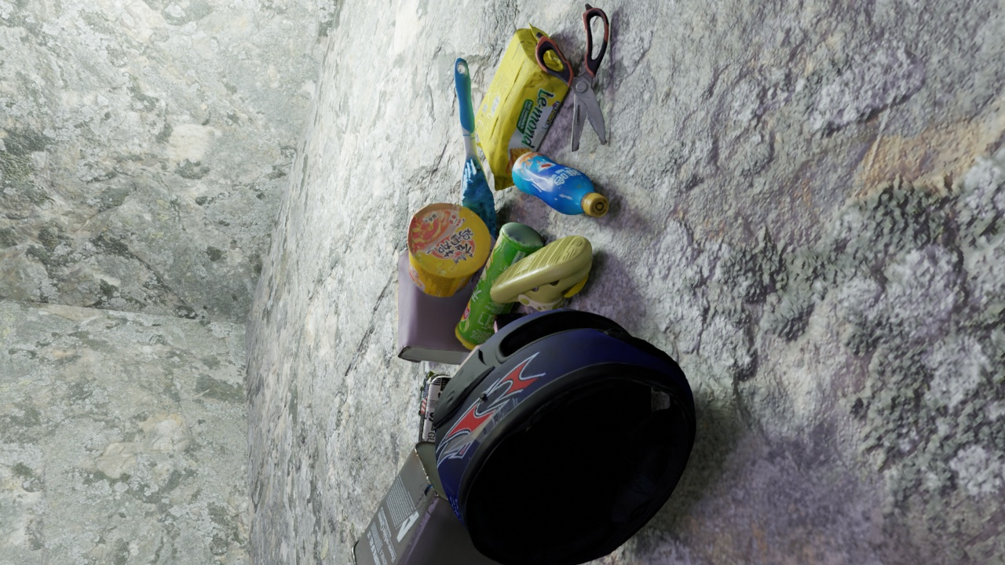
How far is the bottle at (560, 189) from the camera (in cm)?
103.1
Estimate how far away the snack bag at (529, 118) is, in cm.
119.4
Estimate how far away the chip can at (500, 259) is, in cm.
115.3
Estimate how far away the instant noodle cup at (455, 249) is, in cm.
119.8
